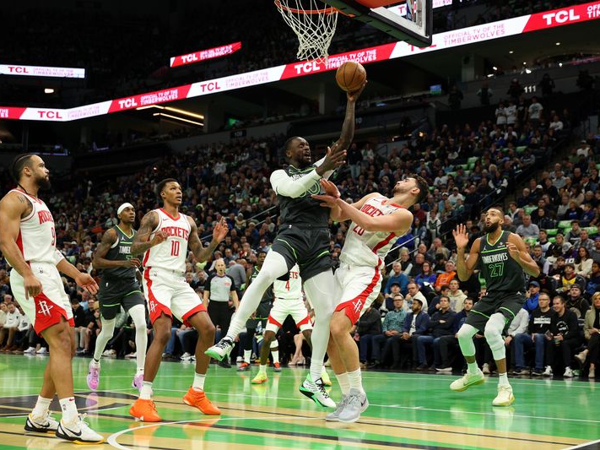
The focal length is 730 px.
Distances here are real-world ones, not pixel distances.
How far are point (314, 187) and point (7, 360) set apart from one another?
12013 millimetres

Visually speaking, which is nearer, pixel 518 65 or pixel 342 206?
pixel 342 206

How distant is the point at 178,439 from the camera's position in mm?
5469

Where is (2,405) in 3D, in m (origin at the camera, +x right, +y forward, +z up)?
(-3.07, 7.58, -1.87)

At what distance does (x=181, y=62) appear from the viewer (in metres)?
38.1

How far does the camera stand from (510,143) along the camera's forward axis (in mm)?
21135

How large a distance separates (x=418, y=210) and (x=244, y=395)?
10.8 meters

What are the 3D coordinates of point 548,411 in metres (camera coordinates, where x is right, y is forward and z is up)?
(2.54, 7.44, -1.91)

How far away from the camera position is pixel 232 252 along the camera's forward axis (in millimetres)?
19782

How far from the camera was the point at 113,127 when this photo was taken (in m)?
42.4

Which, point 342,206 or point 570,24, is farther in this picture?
point 570,24

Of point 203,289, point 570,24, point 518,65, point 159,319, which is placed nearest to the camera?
point 159,319

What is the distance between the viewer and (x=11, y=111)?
39449 millimetres

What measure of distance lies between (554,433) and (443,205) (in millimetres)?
12964

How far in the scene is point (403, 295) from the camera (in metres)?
14.7

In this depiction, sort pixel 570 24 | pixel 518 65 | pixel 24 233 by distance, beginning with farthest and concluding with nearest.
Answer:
pixel 518 65, pixel 570 24, pixel 24 233

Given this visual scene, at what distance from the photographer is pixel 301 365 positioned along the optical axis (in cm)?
1433

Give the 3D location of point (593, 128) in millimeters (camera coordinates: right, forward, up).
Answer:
(8976, 22235, 2940)

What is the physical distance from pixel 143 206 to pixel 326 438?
24895mm

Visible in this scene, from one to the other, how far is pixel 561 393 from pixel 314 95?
1054 inches

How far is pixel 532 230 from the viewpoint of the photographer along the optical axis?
15.6m

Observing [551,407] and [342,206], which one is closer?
[342,206]

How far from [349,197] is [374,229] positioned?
1420 cm
